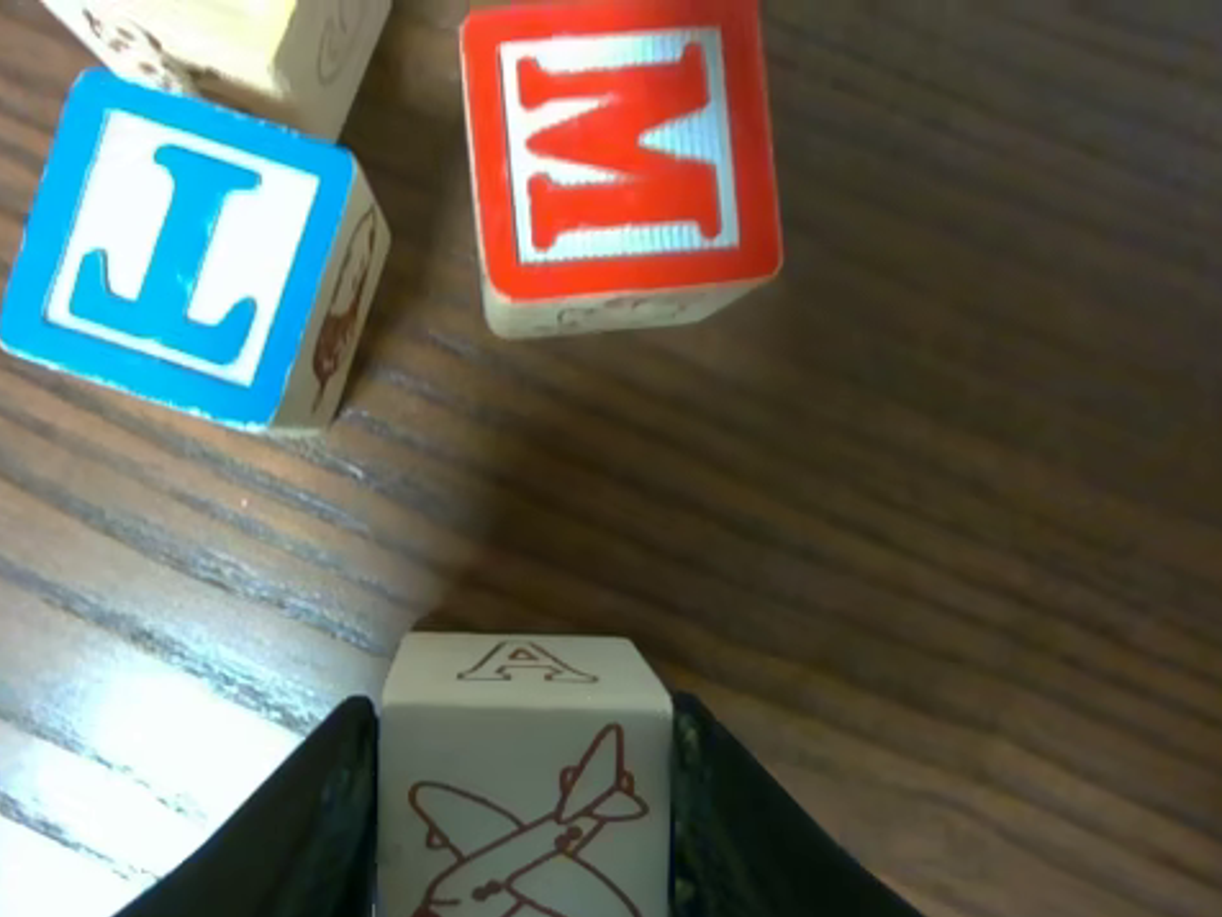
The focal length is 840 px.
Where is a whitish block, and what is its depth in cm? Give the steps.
Pixel: (524, 717)
Endpoints: (381, 779), (668, 779)
Apparent span = 668 - 381 = 287 px
Real span ≈ 2.9 cm
Distance from the camera = focal length × real span / apparent span = 840 × 2.9 / 287 = 8.5 cm
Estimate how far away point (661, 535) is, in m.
0.115
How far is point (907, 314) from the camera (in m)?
0.116
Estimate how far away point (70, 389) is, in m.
0.113
